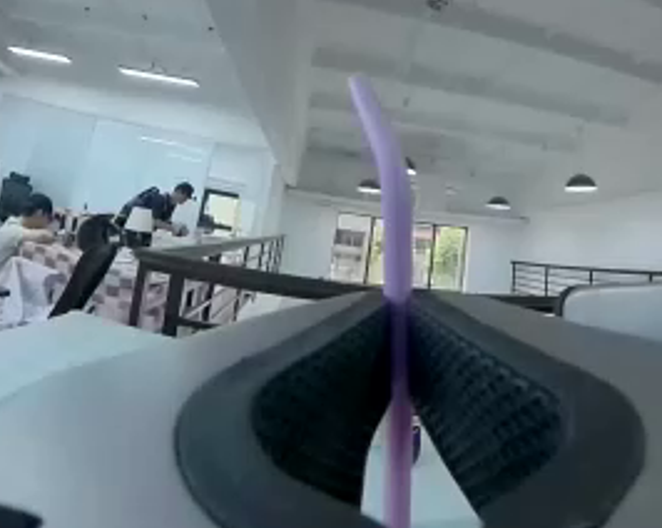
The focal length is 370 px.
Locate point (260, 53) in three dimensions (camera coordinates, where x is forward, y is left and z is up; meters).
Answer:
(2.025, 0.473, 1.224)

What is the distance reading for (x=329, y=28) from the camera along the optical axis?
400.5 cm

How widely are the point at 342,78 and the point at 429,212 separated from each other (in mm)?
3044

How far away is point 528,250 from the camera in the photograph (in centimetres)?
728.2

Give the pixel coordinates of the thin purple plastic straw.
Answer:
[389, 168]

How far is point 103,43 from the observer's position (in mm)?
5047

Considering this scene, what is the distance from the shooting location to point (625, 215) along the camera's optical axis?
5.349m

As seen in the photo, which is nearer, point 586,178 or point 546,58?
point 546,58

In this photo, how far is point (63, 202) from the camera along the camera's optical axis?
17.341 feet

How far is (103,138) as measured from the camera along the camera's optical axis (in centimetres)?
528.3

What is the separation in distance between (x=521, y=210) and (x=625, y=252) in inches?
88.71

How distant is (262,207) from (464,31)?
3.961 meters

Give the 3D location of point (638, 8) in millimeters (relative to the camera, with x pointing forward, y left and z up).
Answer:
(2381, -3125, 2349)

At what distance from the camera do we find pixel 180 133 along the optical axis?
549.1 cm

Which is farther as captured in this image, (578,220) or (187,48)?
(578,220)

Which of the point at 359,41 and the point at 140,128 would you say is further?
the point at 140,128

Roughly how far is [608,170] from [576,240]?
152.9 cm

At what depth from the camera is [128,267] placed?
7.695ft
